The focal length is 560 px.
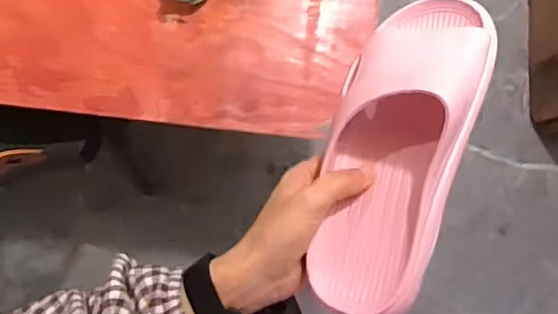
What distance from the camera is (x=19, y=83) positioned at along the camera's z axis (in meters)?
0.912

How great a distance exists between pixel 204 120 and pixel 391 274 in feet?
1.953

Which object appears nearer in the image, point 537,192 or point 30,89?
point 30,89

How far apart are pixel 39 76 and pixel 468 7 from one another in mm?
745

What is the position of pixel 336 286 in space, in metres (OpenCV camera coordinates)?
(0.039, 0.088, 0.389)

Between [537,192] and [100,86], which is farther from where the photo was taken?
[537,192]

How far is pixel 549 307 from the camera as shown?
1446 mm

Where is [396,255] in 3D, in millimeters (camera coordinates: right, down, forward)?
(79, 66, 382)

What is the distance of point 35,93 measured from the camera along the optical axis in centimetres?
92.1

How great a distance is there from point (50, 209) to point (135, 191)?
0.214 m

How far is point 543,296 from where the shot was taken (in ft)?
4.769

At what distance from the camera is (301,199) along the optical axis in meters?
0.379

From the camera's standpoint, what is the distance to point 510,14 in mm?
1499

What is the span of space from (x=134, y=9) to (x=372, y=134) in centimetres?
65.8

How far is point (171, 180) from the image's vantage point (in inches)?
53.12

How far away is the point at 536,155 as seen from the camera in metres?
1.495

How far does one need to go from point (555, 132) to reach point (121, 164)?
1084mm

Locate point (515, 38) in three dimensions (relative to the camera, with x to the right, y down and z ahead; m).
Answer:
(0.646, -0.325, 1.508)

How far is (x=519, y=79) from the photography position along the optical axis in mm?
1513

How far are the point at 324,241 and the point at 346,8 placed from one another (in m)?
0.631

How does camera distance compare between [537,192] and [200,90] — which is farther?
[537,192]
